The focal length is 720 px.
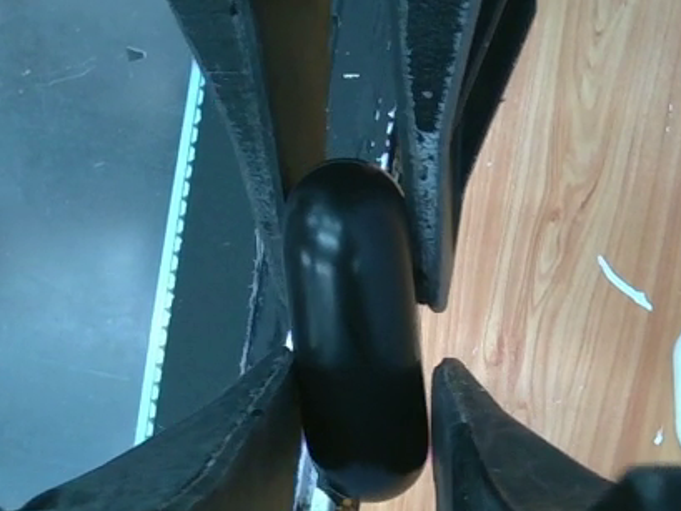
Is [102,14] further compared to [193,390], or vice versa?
[102,14]

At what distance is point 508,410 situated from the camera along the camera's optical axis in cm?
33.8

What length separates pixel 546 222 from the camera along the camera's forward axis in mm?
336

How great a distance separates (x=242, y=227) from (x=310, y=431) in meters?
0.279

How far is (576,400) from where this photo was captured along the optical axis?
326mm

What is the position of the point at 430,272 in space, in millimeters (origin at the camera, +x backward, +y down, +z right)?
(-142, 3, 18)

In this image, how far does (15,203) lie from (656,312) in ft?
1.280

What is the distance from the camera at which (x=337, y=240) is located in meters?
0.126

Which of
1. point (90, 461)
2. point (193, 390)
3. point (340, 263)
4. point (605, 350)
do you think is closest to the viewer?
point (340, 263)

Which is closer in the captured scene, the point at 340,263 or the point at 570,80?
the point at 340,263

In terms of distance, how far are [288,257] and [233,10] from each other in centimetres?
4.4

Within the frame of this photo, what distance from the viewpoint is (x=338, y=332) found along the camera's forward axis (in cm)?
12.6

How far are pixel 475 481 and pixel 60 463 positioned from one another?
42.6cm

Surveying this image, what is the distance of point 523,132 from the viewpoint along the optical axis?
1.124 feet

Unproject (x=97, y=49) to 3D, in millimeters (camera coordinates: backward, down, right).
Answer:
(-451, -126, -147)

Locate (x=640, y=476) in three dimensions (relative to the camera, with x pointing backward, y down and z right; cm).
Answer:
(-3.7, 1.2, 1.6)

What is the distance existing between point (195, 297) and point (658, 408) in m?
0.252

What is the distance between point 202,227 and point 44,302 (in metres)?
0.126

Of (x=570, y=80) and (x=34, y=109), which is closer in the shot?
(x=570, y=80)

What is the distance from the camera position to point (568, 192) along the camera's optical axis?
1.090 feet

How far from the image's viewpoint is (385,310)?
0.127 m

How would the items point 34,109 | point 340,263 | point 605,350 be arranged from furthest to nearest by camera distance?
point 34,109, point 605,350, point 340,263

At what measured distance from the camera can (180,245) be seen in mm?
420
